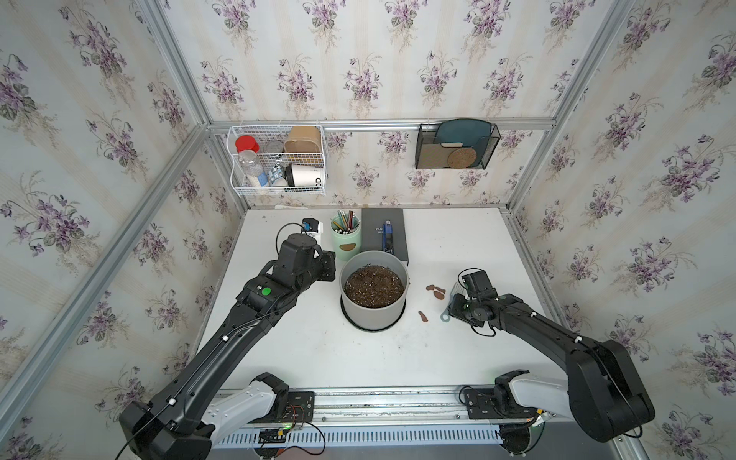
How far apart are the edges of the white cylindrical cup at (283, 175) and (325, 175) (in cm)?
13.7
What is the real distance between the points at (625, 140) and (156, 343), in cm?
139.5
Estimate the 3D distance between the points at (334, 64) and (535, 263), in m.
1.018
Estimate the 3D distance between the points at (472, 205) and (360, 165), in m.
0.546
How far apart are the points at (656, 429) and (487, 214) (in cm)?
79.3
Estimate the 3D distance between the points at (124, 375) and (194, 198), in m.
0.524
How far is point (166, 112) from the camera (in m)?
0.796
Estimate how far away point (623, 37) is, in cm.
74.5
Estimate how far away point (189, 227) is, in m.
0.907
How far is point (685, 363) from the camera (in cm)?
62.2
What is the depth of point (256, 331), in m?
0.458
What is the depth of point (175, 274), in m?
0.827
